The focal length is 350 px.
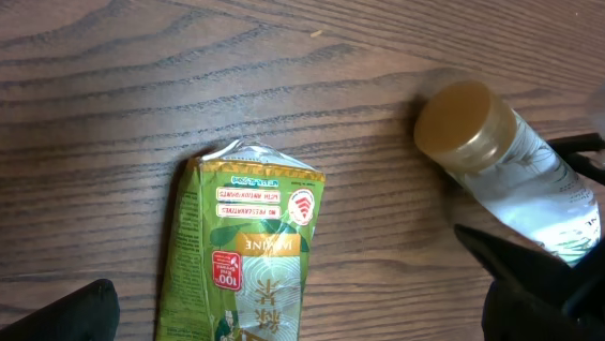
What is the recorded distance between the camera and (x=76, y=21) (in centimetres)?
14.2

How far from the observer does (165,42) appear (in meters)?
0.158

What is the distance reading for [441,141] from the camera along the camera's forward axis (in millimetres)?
194

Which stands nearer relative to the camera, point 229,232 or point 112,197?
point 229,232

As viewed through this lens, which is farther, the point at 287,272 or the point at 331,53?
the point at 331,53

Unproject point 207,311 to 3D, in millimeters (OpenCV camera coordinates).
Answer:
(-38, 57, 137)

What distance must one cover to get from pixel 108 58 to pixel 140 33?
1.8cm

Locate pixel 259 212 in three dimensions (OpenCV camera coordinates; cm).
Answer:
(-1.6, 1.6, 13.1)

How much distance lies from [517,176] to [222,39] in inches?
6.84

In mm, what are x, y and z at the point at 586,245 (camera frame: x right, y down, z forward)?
(170, 45, 209)

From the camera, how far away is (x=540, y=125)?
28.2cm

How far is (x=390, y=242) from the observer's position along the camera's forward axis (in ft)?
0.716

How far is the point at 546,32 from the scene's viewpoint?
0.282 metres

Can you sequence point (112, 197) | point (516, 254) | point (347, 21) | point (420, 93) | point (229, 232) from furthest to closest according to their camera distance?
point (420, 93)
point (347, 21)
point (516, 254)
point (112, 197)
point (229, 232)

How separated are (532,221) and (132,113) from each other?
225 mm

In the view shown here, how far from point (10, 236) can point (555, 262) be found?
0.239 meters

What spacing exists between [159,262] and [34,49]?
0.102 metres

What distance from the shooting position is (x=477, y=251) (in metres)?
0.203

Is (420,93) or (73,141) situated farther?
(420,93)

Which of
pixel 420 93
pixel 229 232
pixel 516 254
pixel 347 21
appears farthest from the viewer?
pixel 420 93

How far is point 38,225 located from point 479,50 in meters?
0.279

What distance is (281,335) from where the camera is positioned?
13.2 cm

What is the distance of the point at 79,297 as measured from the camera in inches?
3.11
